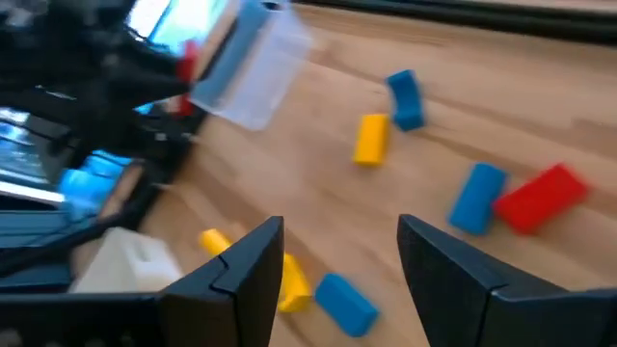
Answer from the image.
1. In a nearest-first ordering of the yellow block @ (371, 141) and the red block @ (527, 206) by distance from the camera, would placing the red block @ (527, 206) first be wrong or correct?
correct
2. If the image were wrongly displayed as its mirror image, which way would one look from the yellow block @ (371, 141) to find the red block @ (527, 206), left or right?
left
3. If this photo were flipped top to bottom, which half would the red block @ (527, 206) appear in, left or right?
right
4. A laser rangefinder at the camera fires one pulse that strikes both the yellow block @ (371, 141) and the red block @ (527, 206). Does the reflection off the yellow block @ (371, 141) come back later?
yes
